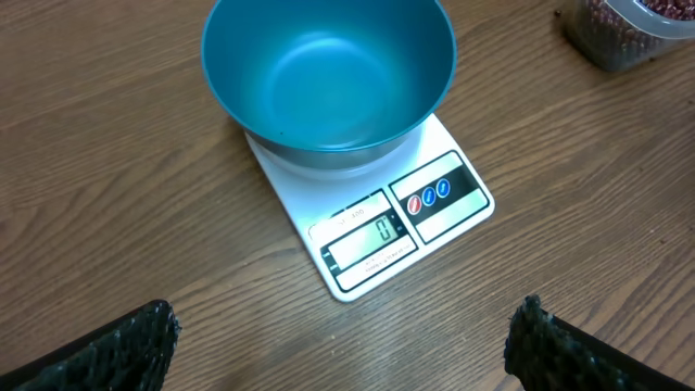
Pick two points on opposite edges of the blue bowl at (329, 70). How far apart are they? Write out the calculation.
Real size ≈ 15.5 cm
Edge pixels: (206, 76), (453, 76)
Size in pixels = 453 - 206 = 247 px
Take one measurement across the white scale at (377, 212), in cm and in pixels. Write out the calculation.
Real size ≈ 15.1 cm
Edge pixels: (293, 223), (450, 135)
Size in pixels = √((450 - 293)² + (223 - 135)²) = 180 px
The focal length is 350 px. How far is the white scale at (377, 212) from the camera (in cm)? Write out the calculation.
Distance = focal length · real size / size in pixels = 350 · 15.1 / 180 = 29.4 cm
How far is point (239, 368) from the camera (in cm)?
24.9
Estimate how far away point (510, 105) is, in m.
0.342
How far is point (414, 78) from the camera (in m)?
0.279
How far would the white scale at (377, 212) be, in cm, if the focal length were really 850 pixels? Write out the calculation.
Distance = focal length · real size / size in pixels = 850 · 15.1 / 180 = 71.3 cm
